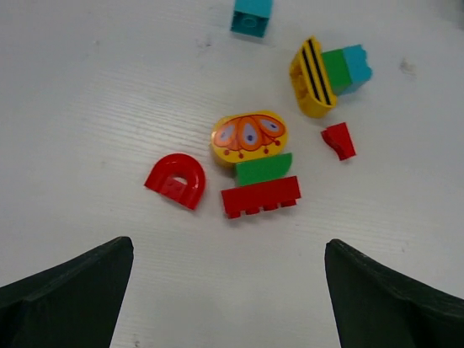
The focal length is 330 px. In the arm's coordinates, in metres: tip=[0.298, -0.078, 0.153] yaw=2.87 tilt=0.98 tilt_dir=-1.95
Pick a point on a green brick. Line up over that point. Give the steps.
Green brick: at (267, 168)
Spot straight below the gripper: (207, 240)
Gap right in the picture: about 0.045 m
Gap up in the picture: about 0.057 m
Picture right, in the arm's axes = (cos(yaw), sin(yaw)) = (cos(2.87), sin(2.87)) = (-0.963, 0.268)
Picture up, in the arm's axes = (-sin(yaw), cos(yaw)) = (-0.268, -0.963)
Move = gap right * picture right + gap up * picture up = 0.045 * (-0.963, 0.268) + 0.057 * (-0.268, -0.963) = (-0.059, -0.043) m
Target = tip + move = (0.298, -0.078) + (-0.059, -0.043) = (0.239, -0.121) m
Distance to move = sqrt((-0.059)^2 + (-0.043)^2) = 0.073 m
Lined up to begin with (within 0.02 m)? 0.073 >= 0.02, so no
